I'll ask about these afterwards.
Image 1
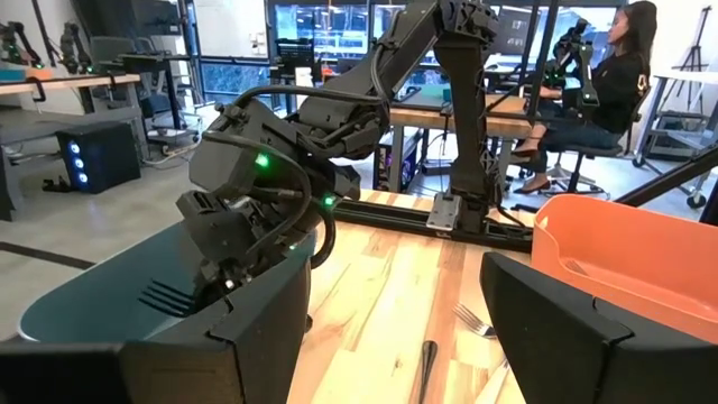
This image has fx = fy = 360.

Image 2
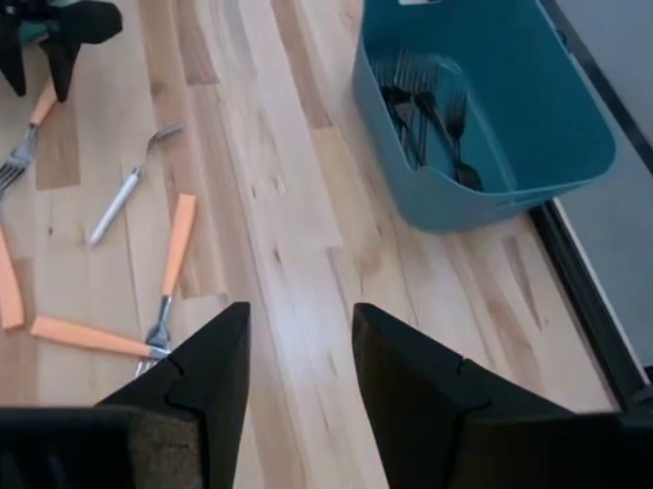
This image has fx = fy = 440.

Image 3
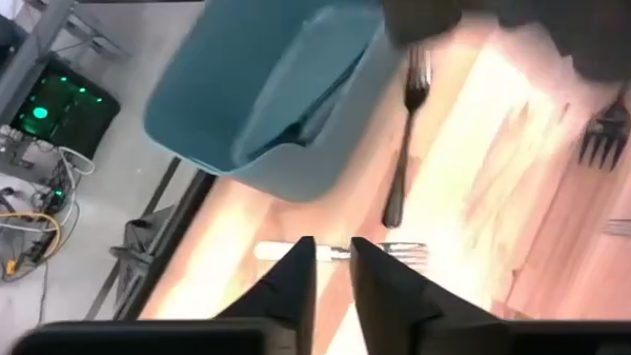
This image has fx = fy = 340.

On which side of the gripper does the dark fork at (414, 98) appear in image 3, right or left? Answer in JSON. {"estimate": "right"}
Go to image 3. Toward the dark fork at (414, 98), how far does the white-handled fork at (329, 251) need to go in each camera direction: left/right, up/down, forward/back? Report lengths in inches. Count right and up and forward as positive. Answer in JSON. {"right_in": 3.3, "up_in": 5.7, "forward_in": 0.5}
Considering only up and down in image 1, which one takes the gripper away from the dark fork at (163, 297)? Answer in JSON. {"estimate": "up"}
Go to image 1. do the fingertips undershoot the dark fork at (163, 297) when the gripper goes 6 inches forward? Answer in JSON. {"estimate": true}
